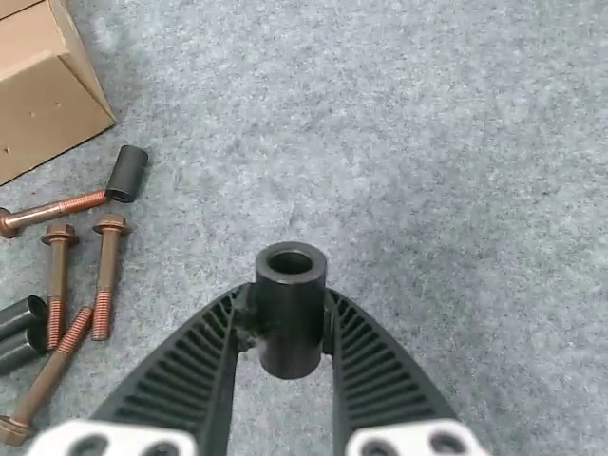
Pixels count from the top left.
The camera depth at the bolts located at (105, 275) is 250 millimetres.
Point (335, 150) sits 280 millimetres from the camera.
From the lens, point (284, 403) is about 219 millimetres away.
The upright black sleeve located at (290, 286) appears at a camera distance of 103 millimetres.
The camera sees point (34, 387) at a depth of 226 millimetres.
Judging by eye, point (41, 183) is 298 millimetres from the camera.
The bolts located at (105, 275) lie at a distance from the upright black sleeve located at (290, 286) of about 188 millimetres.
Between point (277, 161) and point (482, 17), the distance is 187 millimetres.
